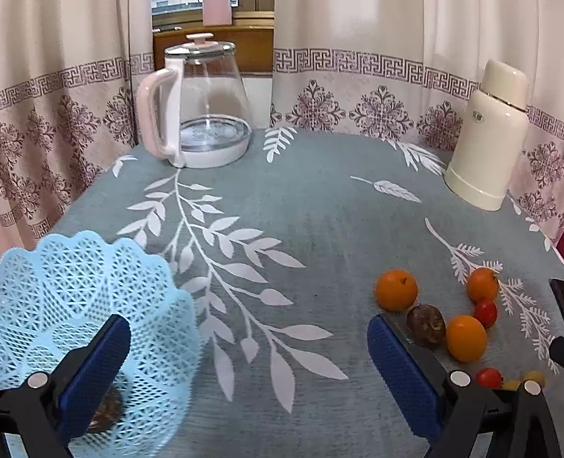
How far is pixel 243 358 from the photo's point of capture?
21.0 cm

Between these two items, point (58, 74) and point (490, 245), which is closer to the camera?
point (490, 245)

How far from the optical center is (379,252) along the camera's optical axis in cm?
31.8

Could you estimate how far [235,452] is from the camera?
15.0 cm

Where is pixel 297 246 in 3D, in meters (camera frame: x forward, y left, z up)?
(0.315, -0.016, -0.019)

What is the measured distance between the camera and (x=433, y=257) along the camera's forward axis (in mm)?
316

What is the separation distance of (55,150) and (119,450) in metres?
0.71

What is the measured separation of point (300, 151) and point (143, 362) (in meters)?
0.41

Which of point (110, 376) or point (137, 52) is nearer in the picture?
point (110, 376)

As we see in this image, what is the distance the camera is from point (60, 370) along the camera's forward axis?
0.200 ft

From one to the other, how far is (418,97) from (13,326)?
0.75 m

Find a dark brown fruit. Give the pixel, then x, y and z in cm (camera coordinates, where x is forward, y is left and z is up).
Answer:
[108,408], at (14.1, 10.9, -11.7)

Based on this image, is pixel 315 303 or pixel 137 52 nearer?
pixel 315 303

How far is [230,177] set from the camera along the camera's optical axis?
41.8 centimetres

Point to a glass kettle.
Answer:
[202, 113]

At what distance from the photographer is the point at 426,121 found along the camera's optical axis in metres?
0.61

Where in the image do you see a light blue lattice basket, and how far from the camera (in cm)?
(57,305), 20.2 cm

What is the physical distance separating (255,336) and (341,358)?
7.2cm

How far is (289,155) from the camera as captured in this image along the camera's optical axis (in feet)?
1.59

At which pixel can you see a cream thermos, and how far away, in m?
[487, 137], 0.369 m

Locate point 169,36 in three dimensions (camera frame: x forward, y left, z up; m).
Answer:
(0.513, 0.230, 0.425)
